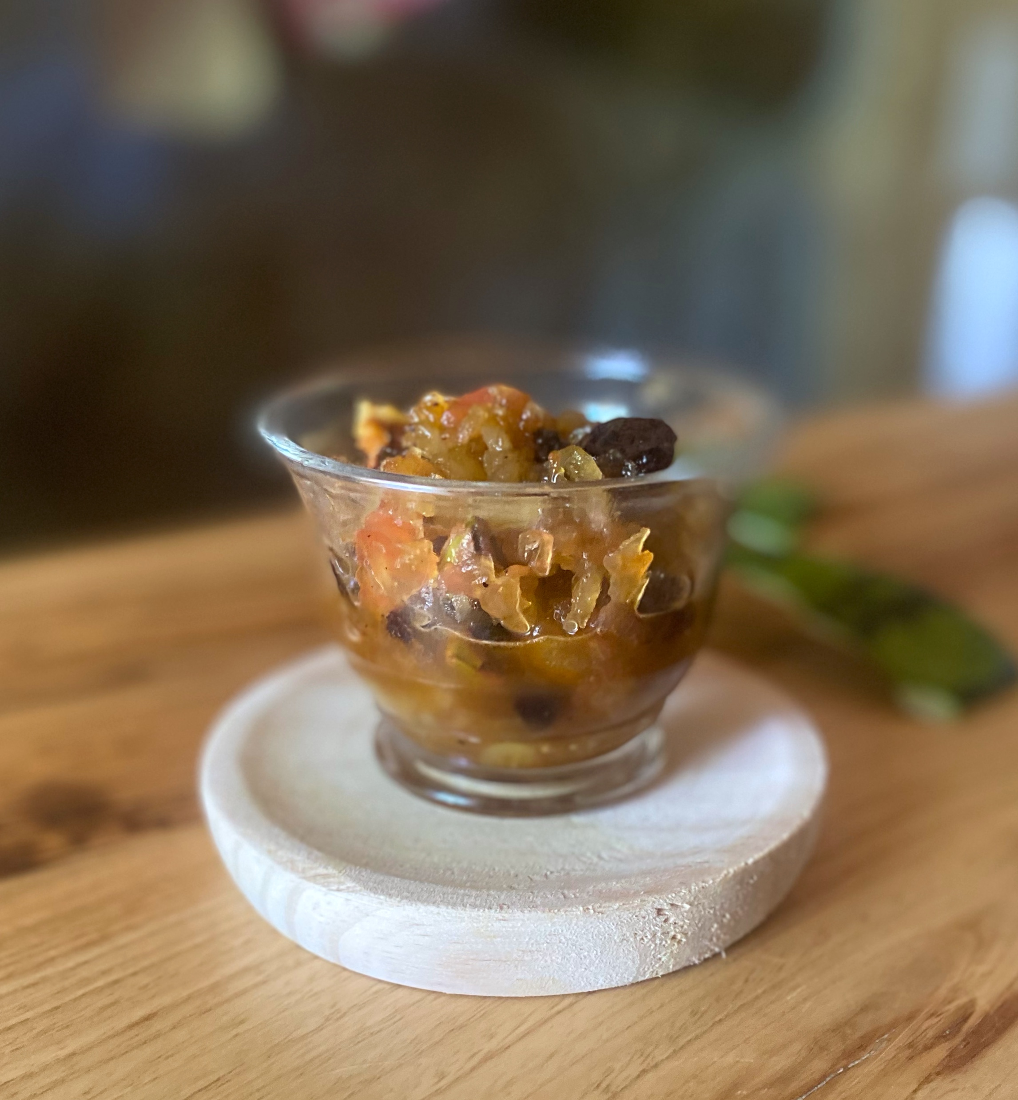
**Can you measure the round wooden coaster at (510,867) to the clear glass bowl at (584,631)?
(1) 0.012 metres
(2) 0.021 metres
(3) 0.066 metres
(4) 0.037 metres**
(4)

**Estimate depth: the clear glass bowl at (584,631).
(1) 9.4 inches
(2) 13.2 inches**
(1)

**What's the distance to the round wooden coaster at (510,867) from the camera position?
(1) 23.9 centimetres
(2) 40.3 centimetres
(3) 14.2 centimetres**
(1)

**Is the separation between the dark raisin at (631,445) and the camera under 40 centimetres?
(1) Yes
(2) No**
(1)

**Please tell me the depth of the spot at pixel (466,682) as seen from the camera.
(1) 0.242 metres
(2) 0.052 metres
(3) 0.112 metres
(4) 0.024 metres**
(1)

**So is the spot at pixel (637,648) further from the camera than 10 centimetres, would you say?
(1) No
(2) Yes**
(2)

